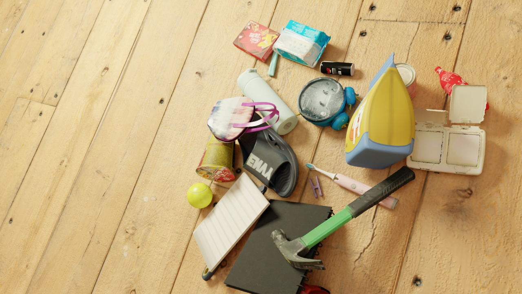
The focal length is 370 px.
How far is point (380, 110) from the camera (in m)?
0.733
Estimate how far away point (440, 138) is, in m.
0.695
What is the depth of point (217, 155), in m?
0.918
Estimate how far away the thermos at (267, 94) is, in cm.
97.4
